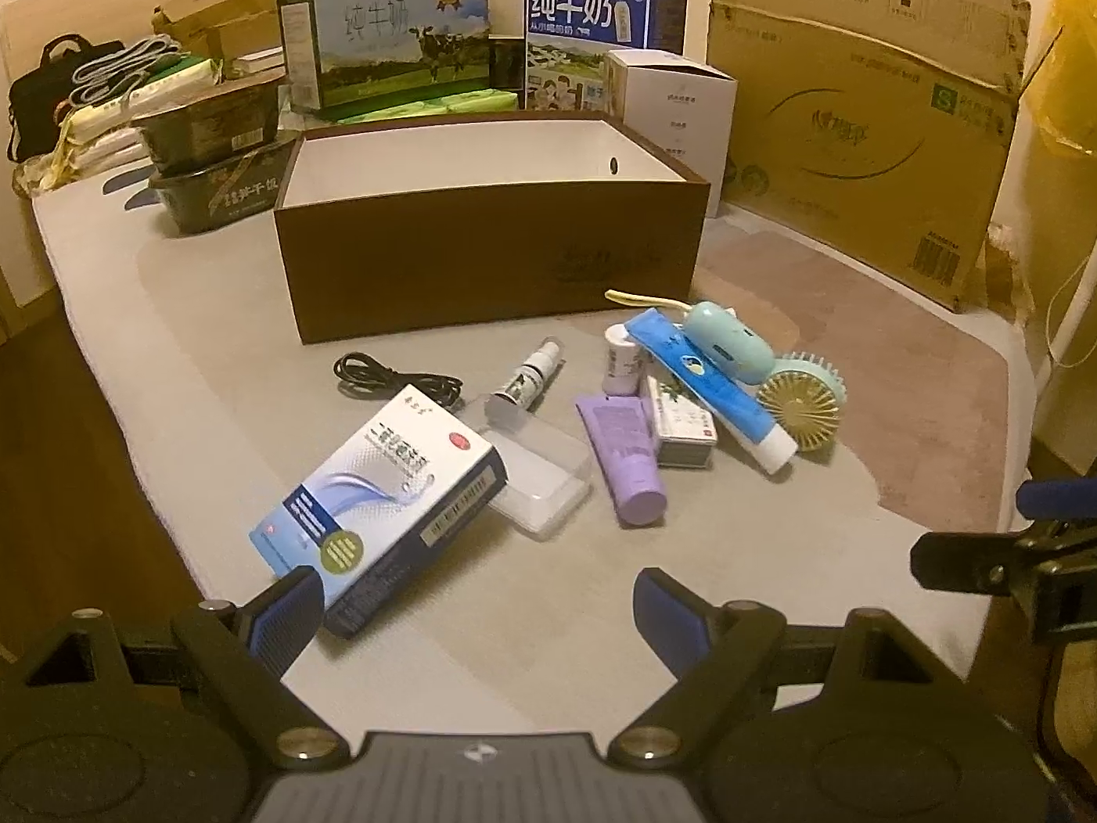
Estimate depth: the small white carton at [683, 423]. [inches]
13.8 in
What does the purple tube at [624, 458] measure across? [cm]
3.5 cm
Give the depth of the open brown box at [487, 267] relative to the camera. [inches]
17.3 in
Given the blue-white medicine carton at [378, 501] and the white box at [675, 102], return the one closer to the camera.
the blue-white medicine carton
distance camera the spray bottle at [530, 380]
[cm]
39.0 cm
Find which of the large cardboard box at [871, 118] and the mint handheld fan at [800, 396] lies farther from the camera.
the large cardboard box
